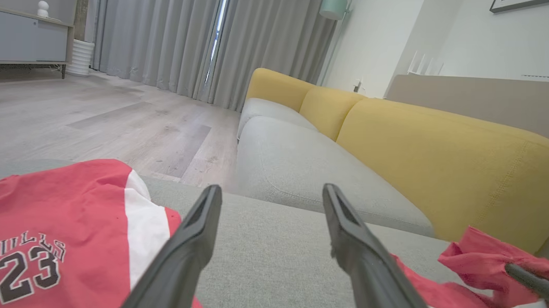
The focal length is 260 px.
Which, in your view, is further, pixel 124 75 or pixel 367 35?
pixel 124 75

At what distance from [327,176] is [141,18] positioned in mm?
3533

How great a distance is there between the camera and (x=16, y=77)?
1.951 metres

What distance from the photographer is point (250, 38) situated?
11.264ft

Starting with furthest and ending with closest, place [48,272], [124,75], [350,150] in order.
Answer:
[124,75] → [350,150] → [48,272]

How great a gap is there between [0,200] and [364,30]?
2.925 meters

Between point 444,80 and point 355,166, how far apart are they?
0.833 m

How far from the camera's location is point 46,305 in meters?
0.146

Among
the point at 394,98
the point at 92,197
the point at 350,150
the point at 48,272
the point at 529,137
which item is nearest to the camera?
the point at 48,272

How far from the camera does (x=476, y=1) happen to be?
65.68 inches

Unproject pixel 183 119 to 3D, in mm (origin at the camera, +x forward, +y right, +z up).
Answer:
(2330, -827, 317)

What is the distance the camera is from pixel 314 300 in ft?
0.812

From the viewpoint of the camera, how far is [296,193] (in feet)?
2.087

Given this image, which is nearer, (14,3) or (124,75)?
(14,3)

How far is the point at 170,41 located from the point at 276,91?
5.376ft

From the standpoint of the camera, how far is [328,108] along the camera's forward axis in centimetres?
201.7

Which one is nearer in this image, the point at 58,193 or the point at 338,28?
the point at 58,193

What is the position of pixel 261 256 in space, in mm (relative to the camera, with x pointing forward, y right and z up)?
(288, -15, -120)

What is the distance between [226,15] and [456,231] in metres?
3.474

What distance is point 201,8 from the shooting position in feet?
10.718

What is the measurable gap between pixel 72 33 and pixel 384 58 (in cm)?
273.5

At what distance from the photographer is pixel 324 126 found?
1.962m

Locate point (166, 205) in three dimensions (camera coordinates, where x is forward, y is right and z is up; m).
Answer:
(0.339, -0.147, -0.070)
